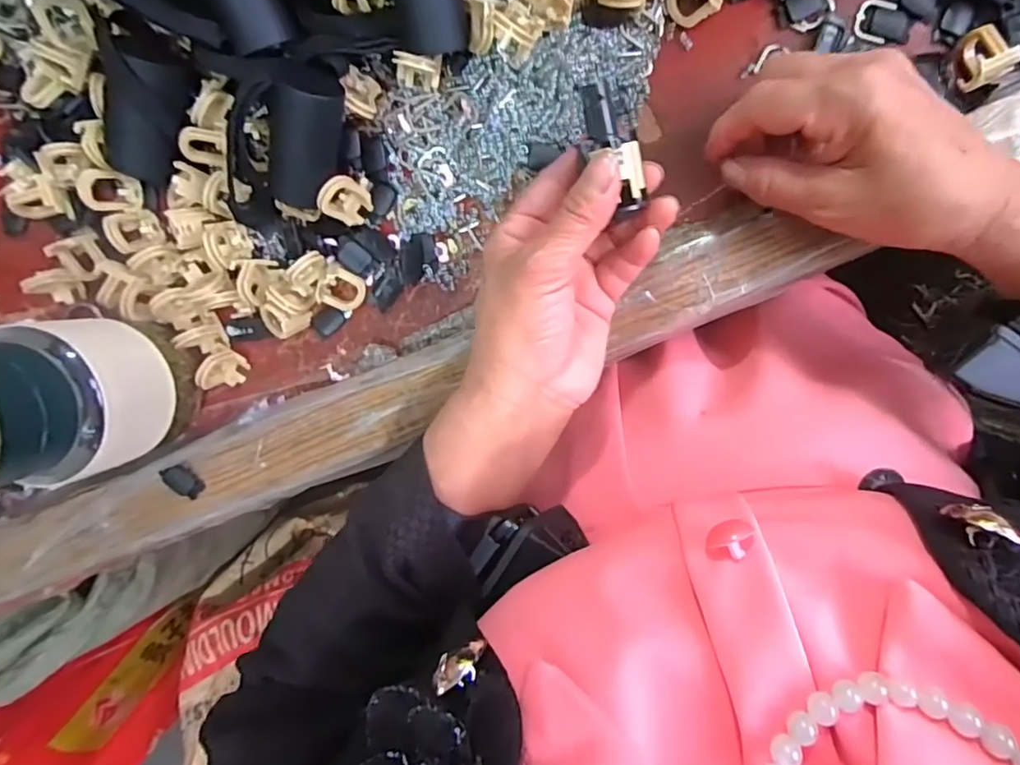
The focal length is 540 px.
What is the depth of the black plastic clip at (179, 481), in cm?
30.7
